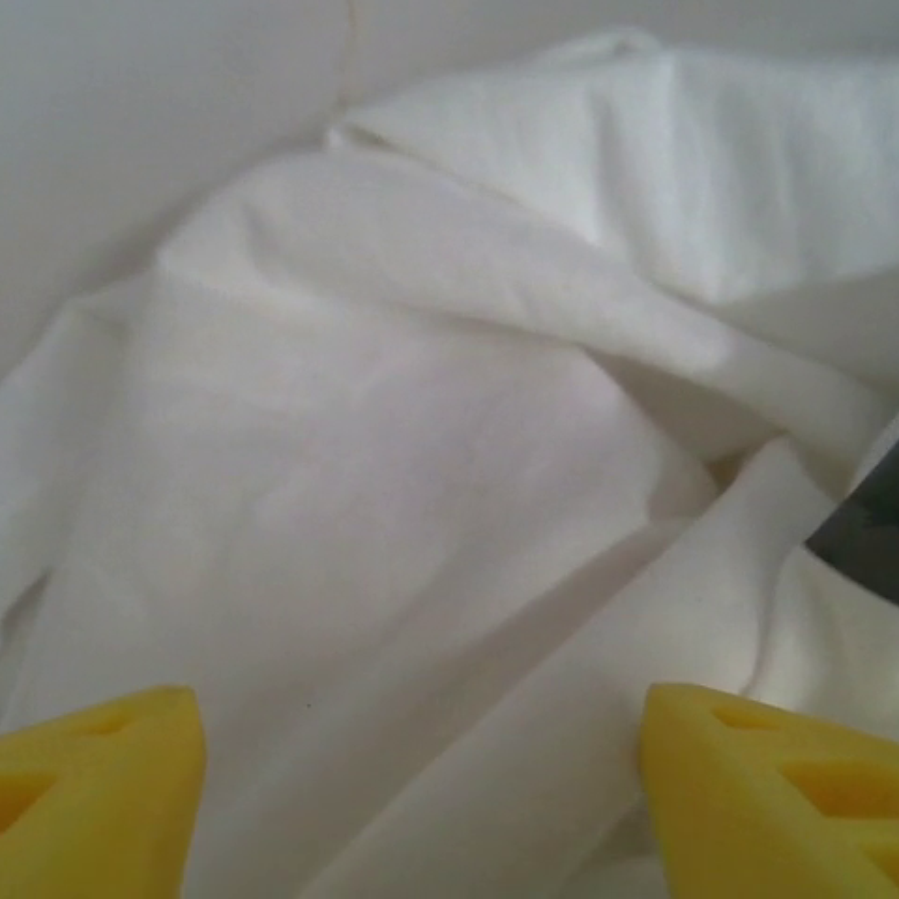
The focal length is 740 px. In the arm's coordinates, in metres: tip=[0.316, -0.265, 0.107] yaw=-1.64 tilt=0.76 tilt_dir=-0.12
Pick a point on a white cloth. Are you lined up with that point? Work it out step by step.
White cloth: pixel (452, 364)
Spot straight below the gripper: (406, 706)
Error right in the image: about 0.008 m
Error up in the image: about 0.066 m
Image right, in the arm's axes = (cos(yaw), sin(yaw)) = (cos(-1.64), sin(-1.64)) = (-0.069, -0.998)
Image up, in the arm's axes = (-sin(yaw), cos(yaw)) = (0.998, -0.069)
Move = error right * image right + error up * image up = 0.008 * (-0.069, -0.998) + 0.066 * (0.998, -0.069) = (0.065, -0.013) m
New position = tip + move = (0.316, -0.265) + (0.065, -0.013) = (0.381, -0.278) m
Length of the move = sqrt(0.065^2 + (-0.013)^2) = 0.066 m
Lined up (within 0.02 m)? 0.066 >= 0.02, so no
